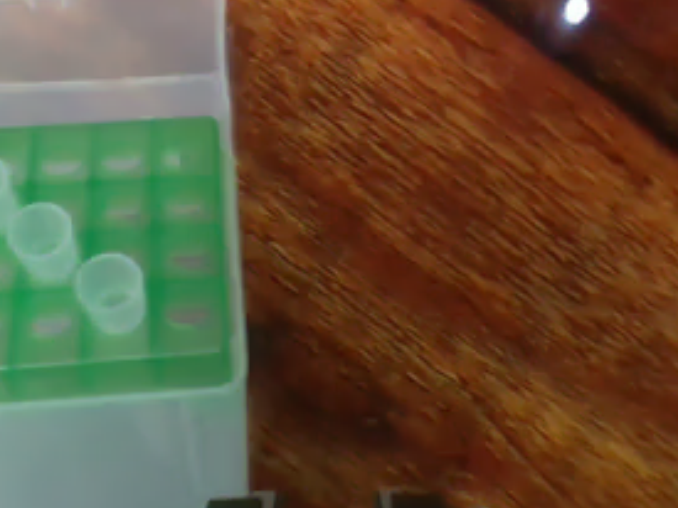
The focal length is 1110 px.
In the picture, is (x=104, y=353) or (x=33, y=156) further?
(x=33, y=156)

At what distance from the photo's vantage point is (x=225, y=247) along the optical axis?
0.971 feet

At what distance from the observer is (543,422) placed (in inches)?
16.91

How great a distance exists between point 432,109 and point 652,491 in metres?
0.17

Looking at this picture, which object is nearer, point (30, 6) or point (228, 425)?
point (228, 425)

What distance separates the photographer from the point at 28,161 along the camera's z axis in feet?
1.01

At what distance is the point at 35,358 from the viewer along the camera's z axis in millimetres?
274

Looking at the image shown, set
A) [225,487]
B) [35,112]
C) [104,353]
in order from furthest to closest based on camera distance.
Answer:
1. [35,112]
2. [225,487]
3. [104,353]

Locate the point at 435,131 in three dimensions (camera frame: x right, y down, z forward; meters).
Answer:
(0.037, -0.047, 0.429)

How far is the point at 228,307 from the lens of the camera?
28.5 centimetres

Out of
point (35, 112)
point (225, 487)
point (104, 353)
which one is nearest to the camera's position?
point (104, 353)

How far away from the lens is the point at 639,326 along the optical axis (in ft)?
1.42

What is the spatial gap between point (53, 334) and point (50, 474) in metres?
0.04

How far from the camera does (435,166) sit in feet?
1.41

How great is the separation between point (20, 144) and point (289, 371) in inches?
5.99

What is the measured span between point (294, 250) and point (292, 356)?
4.0 cm

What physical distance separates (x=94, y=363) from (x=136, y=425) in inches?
0.89

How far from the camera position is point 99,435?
0.29 metres

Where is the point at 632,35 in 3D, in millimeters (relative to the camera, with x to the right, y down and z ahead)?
(116, -86, 436)

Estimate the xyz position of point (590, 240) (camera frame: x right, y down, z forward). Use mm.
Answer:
(98, -5, 433)

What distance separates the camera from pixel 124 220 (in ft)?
0.97

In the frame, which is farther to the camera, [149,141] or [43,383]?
[149,141]

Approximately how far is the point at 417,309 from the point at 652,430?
10.2cm
